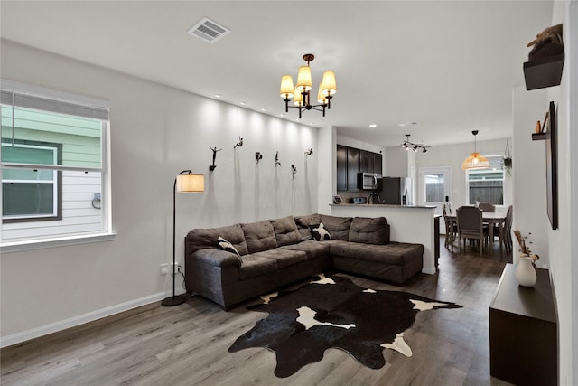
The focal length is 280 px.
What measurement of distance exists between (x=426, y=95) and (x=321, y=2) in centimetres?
273

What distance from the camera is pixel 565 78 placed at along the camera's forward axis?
3.96 ft

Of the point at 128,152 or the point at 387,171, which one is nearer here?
the point at 128,152

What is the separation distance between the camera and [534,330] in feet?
6.21

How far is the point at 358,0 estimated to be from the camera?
6.82 feet

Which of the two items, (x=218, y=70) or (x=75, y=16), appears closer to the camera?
(x=75, y=16)

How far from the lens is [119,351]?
246cm

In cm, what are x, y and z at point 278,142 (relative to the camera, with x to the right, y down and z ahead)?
(-20, -96, 530)

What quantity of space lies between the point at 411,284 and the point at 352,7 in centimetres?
364

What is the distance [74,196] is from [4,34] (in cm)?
162

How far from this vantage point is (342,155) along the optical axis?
6699 millimetres

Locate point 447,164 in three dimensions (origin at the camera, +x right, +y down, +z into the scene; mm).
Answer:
(4803, -848, 8492)

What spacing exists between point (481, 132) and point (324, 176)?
4072mm

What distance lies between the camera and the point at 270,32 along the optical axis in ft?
8.13

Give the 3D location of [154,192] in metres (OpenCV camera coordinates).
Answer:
(-1.72, -0.01, 3.60)

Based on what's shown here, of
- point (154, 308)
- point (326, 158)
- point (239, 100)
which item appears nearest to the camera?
point (154, 308)

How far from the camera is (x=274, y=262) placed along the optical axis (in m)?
3.75

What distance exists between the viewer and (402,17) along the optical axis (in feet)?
7.50

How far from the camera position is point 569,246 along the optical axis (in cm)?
109

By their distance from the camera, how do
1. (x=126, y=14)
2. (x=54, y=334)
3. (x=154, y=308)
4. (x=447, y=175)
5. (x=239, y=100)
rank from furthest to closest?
(x=447, y=175)
(x=239, y=100)
(x=154, y=308)
(x=54, y=334)
(x=126, y=14)

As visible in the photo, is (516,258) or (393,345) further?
(516,258)

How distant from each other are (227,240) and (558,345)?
3408 mm

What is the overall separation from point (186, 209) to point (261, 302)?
63.8 inches
